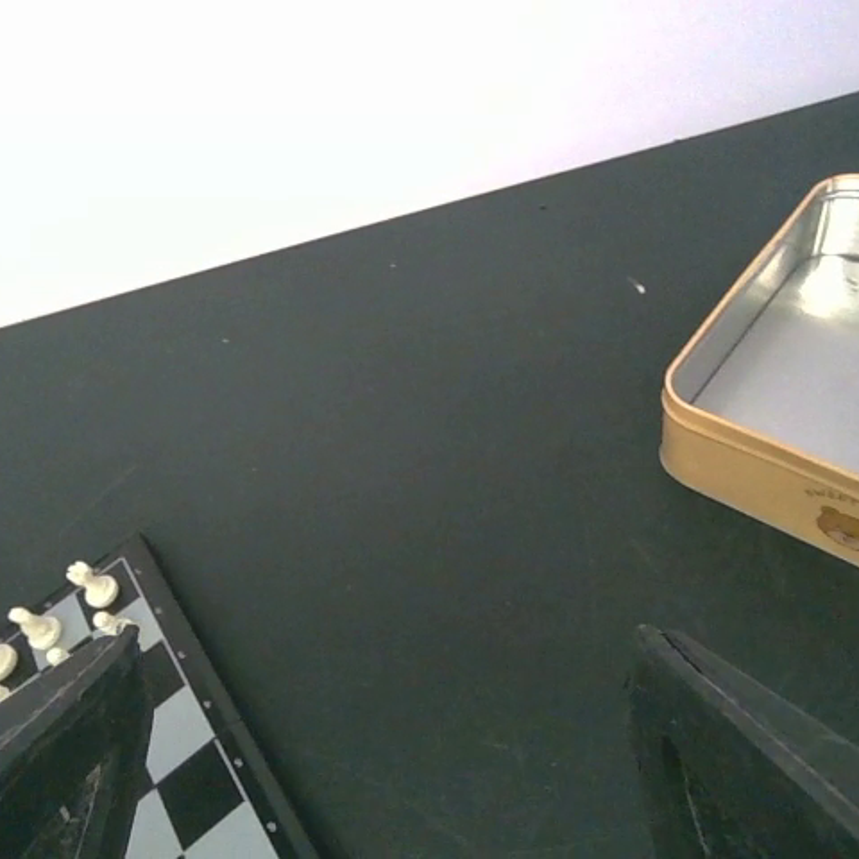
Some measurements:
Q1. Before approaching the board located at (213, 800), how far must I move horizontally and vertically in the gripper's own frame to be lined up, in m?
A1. 0.070 metres left, 0.199 metres down

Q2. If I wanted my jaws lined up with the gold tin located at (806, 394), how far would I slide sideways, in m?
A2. 0.214 metres right

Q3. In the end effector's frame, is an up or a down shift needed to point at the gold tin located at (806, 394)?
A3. Down

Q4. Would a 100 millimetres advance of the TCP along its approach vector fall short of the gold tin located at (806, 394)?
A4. Yes

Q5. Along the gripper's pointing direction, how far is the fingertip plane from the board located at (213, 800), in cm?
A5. Around 12.5 centimetres

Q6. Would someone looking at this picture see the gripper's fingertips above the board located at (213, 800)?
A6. Yes

